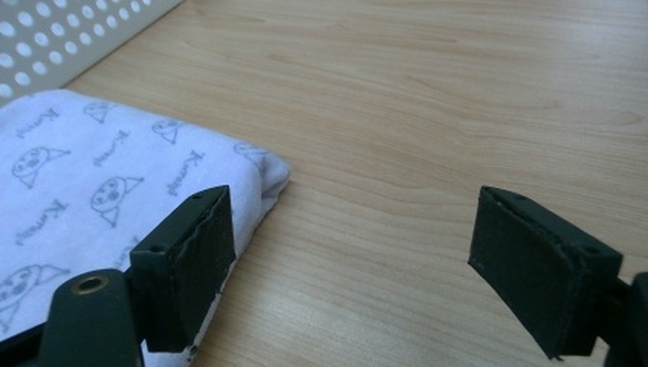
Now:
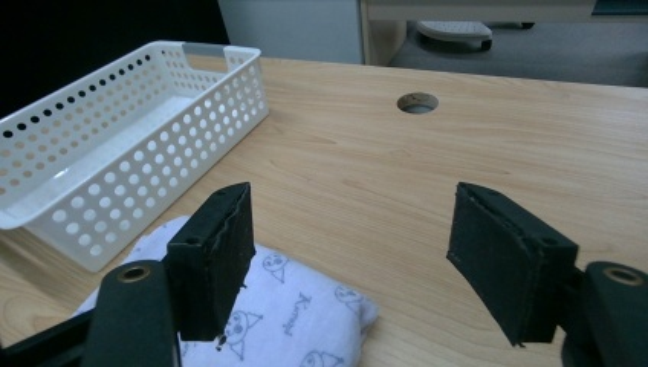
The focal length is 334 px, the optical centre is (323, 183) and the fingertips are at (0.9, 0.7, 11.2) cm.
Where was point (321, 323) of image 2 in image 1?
[212, 176]
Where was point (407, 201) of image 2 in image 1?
[339, 71]
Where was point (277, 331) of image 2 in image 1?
[159, 191]
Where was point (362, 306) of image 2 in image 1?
[267, 160]
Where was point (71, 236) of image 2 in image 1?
out of view
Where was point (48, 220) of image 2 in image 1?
out of view
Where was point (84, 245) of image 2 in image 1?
out of view
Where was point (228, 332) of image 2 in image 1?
[100, 200]
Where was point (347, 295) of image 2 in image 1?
[249, 149]
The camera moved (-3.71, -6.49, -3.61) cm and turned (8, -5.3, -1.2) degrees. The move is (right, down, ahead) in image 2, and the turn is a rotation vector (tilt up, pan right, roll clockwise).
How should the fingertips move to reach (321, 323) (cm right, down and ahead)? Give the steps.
Same point in image 1: (212, 176)
Lens distortion: small
Without the rotation = (212, 176) rotated by (-8, 5.3, 1.2) degrees = (245, 220)
Disparity in y = 220 - 323 = -103 px
Pixels from centre = 220 - 183 = 37 px
Depth = (focal length * move down - pixels from centre * move ahead) / disparity = (334 * (-6.49) - 37 * (-3.61)) / (-103) = (-2167.66 - (-133.57)) / (-103) = -2034.09 / (-103) = 19.7 cm
Right of the camera = (x - centre x) * depth / focal length = (321 - 323) * 19.7 / 334 = -0.1 cm
Down from the camera = (y - centre y) * depth / focal length = (323 - 183) * 19.7 / 334 = 8.3 cm
From the fingertips = (right, down, depth) - fingertips = (-0.1, 8.3, 19.7) - (0.9, 0.7, 11.2) = (-1.0, 7.6, 8.5) cm
Would closing now pinch that exact spot? no
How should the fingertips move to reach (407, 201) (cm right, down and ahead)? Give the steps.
Same point in image 1: (339, 71)
Lens distortion: small
Without the rotation = (339, 71) rotated by (-8, 5.3, 1.2) degrees = (371, 121)
Disparity in y = 121 - 201 = -80 px
Pixels from centre = 121 - 183 = -62 px
Depth = (focal length * move down - pixels from centre * move ahead) / disparity = (334 * (-6.49) - (-62) * (-3.61)) / (-80) = (-2167.66 - 223.82) / (-80) = -2391.48 / (-80) = 29.9 cm
Right of the camera = (x - centre x) * depth / focal length = (407 - 323) * 29.9 / 334 = 7.5 cm
Down from the camera = (y - centre y) * depth / focal length = (201 - 183) * 29.9 / 334 = 1.6 cm
From the fingertips = (right, down, depth) - fingertips = (7.5, 1.6, 29.9) - (0.9, 0.7, 11.2) = (6.6, 0.9, 18.7) cm
Would closing now pinch that exact spot? no
